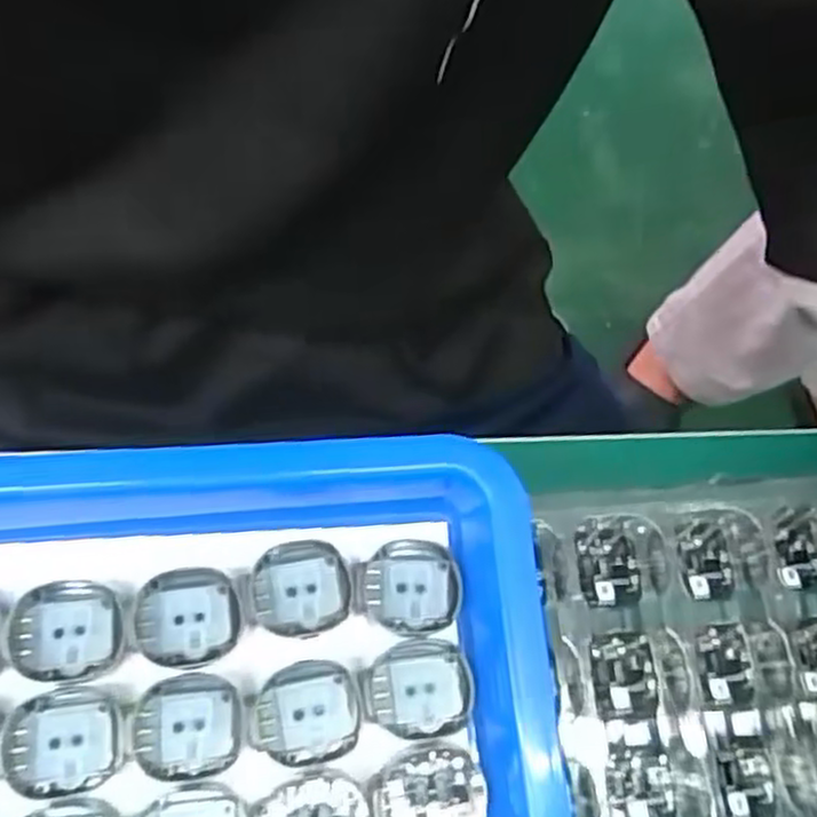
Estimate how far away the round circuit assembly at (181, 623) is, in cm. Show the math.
Edges: (135, 617), (239, 617)
Physical size ≈ 2.7 cm
Apparent size = 239 − 135 = 104 px
Focal length ≈ 830 px
Distance from the camera = focal length × physical size / apparent size = 830 × 2.7 / 104 = 21.5 cm
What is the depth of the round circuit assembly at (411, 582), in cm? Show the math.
Edges: (362, 587), (461, 587)
Physical size ≈ 2.6 cm
Apparent size = 461 − 362 = 99 px
Distance from the camera = focal length × physical size / apparent size = 830 × 2.6 / 99 = 21.8 cm
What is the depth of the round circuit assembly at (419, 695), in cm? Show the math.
Edges: (367, 690), (472, 690)
Physical size ≈ 2.7 cm
Apparent size = 472 − 367 = 105 px
Distance from the camera = focal length × physical size / apparent size = 830 × 2.7 / 105 = 21.3 cm
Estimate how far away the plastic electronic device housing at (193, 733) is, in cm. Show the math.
Edges: (186, 674), (186, 779)
Physical size ≈ 2.6 cm
Apparent size = 779 − 674 = 105 px
Distance from the camera = focal length × physical size / apparent size = 830 × 2.6 / 105 = 20.6 cm
